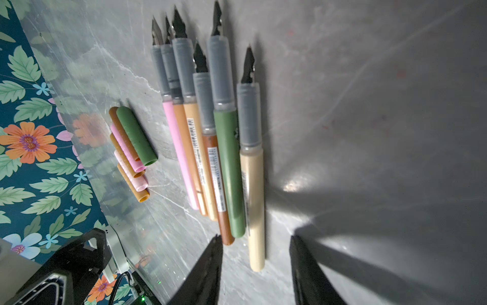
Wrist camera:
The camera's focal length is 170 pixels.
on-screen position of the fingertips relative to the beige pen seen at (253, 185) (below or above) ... below
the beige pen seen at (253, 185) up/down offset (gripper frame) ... up by 3.1 cm
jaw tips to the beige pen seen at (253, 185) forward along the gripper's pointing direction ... 1.0 cm
